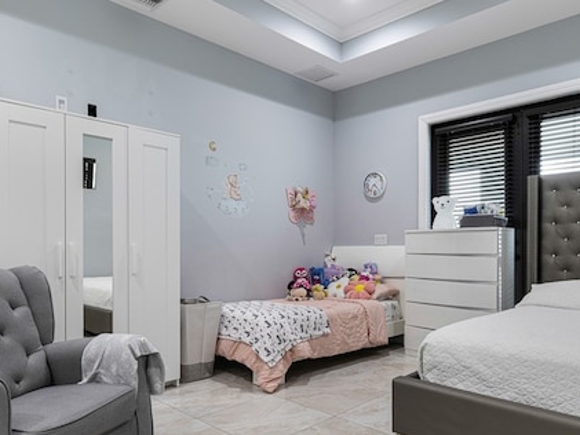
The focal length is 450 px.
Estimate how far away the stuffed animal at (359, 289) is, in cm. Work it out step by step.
Edges: (344, 287), (376, 287)
Real span ~ 31.4 cm
Span in the image = 376 - 344 = 32 px
Distance = focal length * real span / span in the image = 450 * 31.4 / 32 = 441.6 cm
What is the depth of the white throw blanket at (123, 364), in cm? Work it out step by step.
Edges: (81, 355), (164, 367)
Real span ~ 36.9 cm
Span in the image = sqrt((164 - 81)**2 + (367 - 355)**2) = 84 px
Distance = focal length * real span / span in the image = 450 * 36.9 / 84 = 197.7 cm
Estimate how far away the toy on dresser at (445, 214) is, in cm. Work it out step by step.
Edges: (444, 195), (444, 229)
Real span ~ 32.0 cm
Span in the image = 229 - 195 = 34 px
Distance = focal length * real span / span in the image = 450 * 32.0 / 34 = 423.5 cm
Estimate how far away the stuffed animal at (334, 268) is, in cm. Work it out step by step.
Edges: (331, 251), (331, 283)
Real span ~ 33.4 cm
Span in the image = 283 - 251 = 32 px
Distance = focal length * real span / span in the image = 450 * 33.4 / 32 = 469.7 cm
